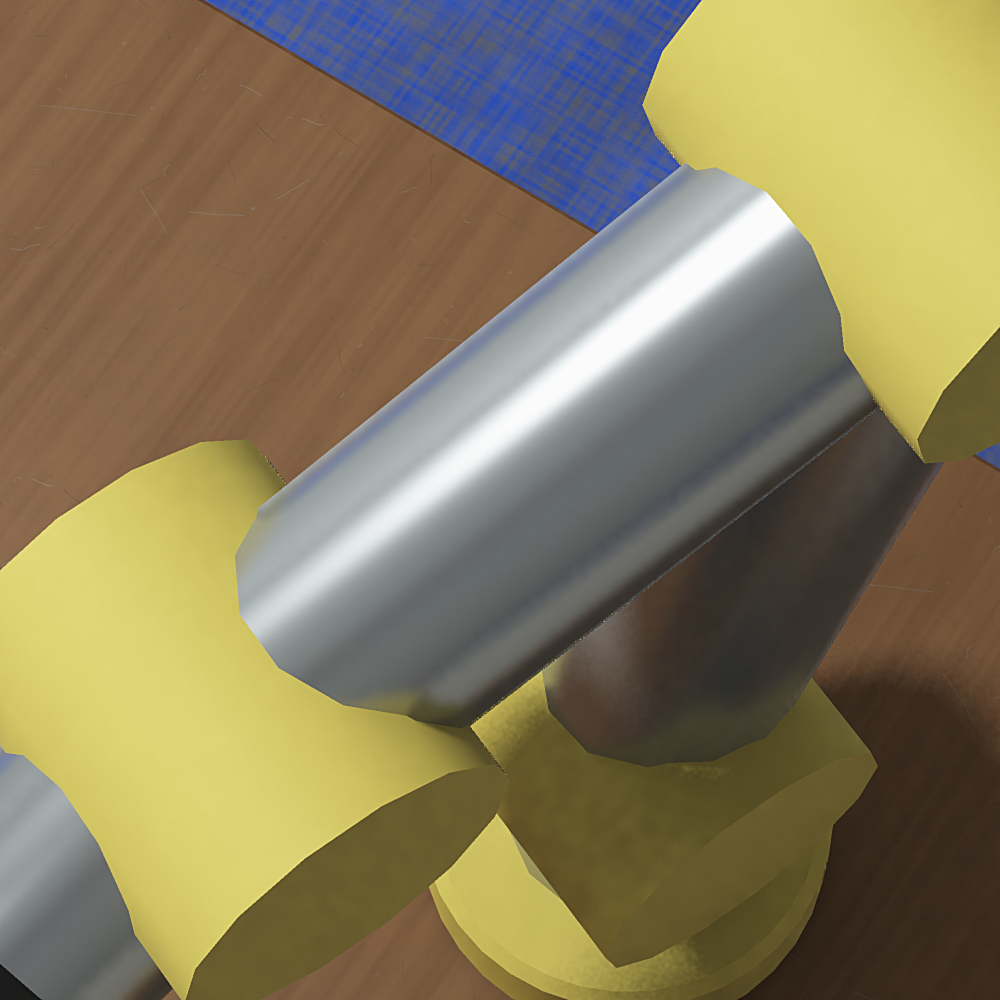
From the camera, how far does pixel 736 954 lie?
122.3 centimetres

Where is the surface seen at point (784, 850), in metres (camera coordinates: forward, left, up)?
(1.176, -0.080, -0.099)

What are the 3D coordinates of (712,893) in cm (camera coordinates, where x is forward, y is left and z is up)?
(116.2, -5.9, -11.0)

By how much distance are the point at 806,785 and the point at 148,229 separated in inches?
13.39

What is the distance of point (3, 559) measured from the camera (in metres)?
1.307

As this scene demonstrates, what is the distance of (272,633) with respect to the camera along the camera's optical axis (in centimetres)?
96.1

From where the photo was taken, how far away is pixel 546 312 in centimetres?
94.8

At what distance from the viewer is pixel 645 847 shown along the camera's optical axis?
1.115m

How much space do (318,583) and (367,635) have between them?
0.017m

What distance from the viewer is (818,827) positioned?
1.179 meters

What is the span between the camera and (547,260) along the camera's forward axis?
1345 mm

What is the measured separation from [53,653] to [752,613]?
18.5 centimetres

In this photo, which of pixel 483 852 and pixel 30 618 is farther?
pixel 483 852

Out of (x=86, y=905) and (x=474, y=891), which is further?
(x=474, y=891)

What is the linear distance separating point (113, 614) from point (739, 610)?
0.170 metres

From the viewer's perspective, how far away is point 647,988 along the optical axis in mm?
1219

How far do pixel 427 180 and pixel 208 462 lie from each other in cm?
38.3

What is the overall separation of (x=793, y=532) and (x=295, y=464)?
33.4 centimetres

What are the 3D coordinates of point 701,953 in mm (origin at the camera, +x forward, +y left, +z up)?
(1223, -59, -133)

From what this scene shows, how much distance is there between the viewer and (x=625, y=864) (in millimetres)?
1119
